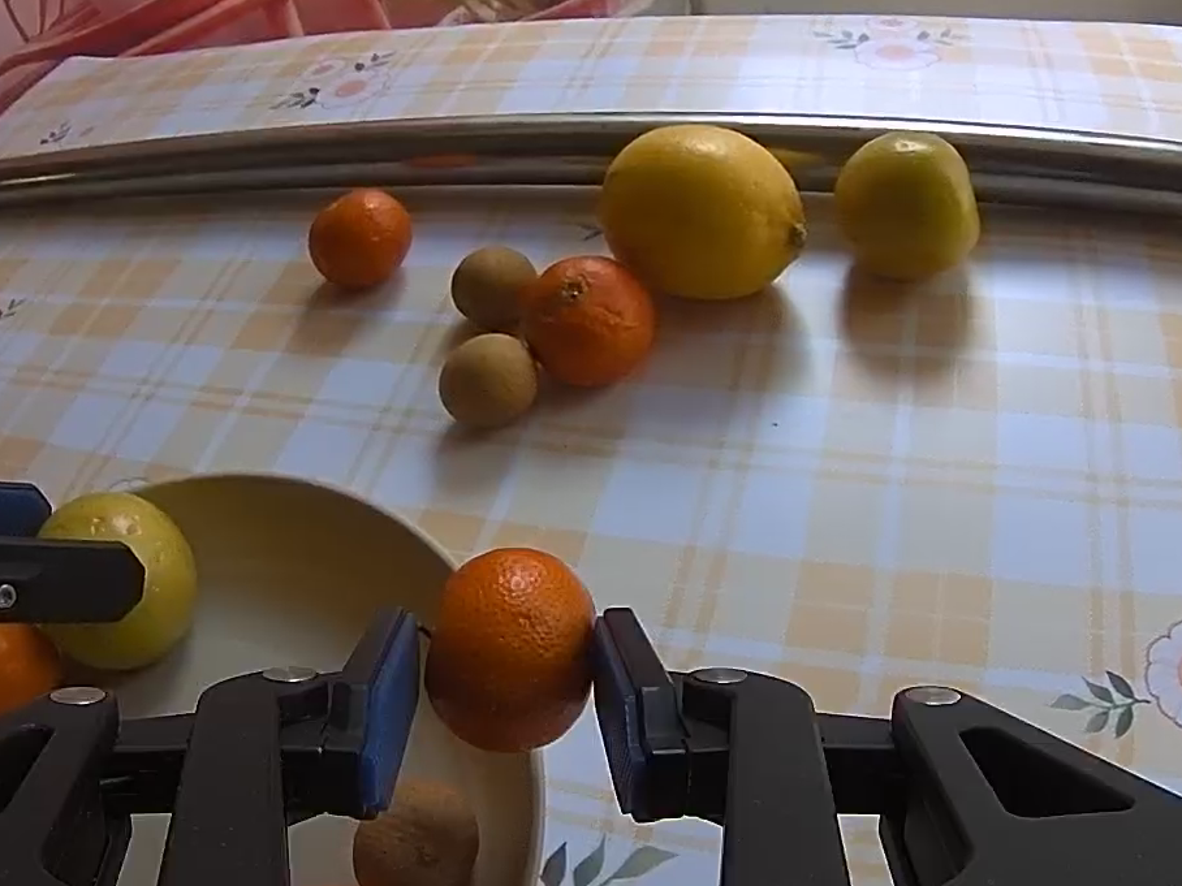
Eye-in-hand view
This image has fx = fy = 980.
Seen from the camera, the smaller lemon at pixel (901, 197) lies at a depth of 26.6 centimetres.
To fit around the large lemon at pixel (698, 208), the fingers should spread 6.2 centimetres.
